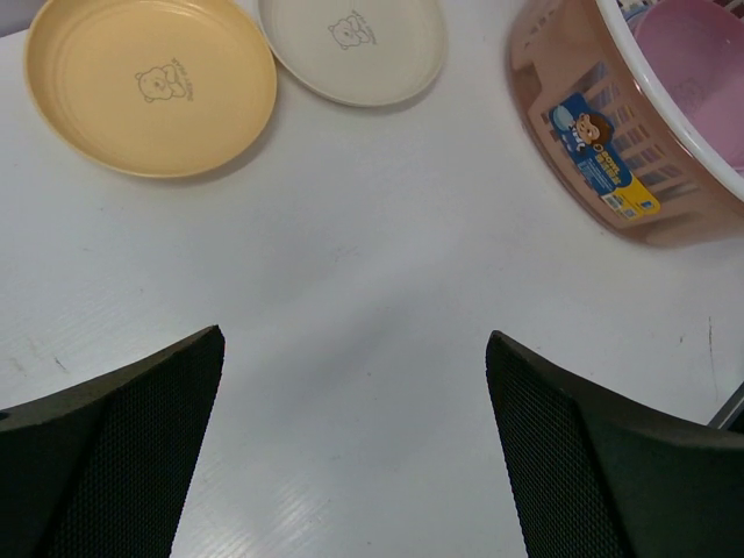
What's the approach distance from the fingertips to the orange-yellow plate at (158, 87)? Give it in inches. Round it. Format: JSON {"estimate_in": 12}
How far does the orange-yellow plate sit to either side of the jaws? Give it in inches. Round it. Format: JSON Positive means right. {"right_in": -7}
